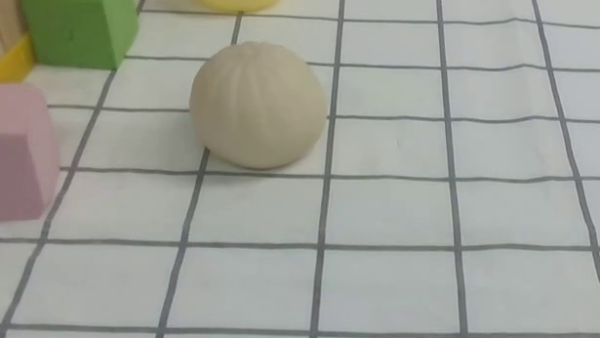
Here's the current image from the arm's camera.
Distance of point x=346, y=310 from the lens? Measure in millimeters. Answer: That's 285 mm.
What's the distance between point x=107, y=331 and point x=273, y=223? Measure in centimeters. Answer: Best guess: 7.1 cm.
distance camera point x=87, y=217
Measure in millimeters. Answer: It's 327 mm away.
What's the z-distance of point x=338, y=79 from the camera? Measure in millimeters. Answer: Maybe 394 mm.
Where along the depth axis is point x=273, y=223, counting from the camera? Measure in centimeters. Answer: Around 32.0 cm.
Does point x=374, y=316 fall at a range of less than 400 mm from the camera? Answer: yes
